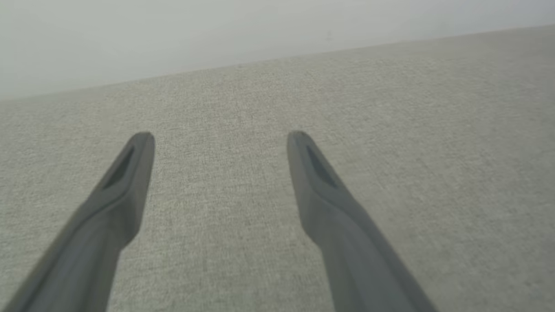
(1) How far is the spot at pixel <277, 248> away from the spot at pixel <122, 128>, in centimeters?
Solution: Measured point to point, the spot at pixel <277, 248> and the spot at pixel <122, 128> are 16.1 cm apart.
(2) I need to know which is nearer the camera, the spot at pixel <168, 230> or the spot at pixel <122, 128>.
Solution: In the depth comparison of the spot at pixel <168, 230> and the spot at pixel <122, 128>, the closer one is the spot at pixel <168, 230>.
(3) I need to know if the spot at pixel <419, 2> is closer than 40 cm to the camera. Return a boolean.
Solution: False
(4) The spot at pixel <331, 29> vs the spot at pixel <200, 126>: is the first one nearer the camera? Return a boolean.
Solution: False
(5) From where the camera is, is the spot at pixel <374, 179> the more distant one compared to the spot at pixel <277, 248>? Return a boolean.
Solution: True
(6) How far does the spot at pixel <331, 29> sit from the spot at pixel <374, 179>, in centimeters?
Solution: The Euclidean distance from the spot at pixel <374, 179> to the spot at pixel <331, 29> measures 40.1 cm.
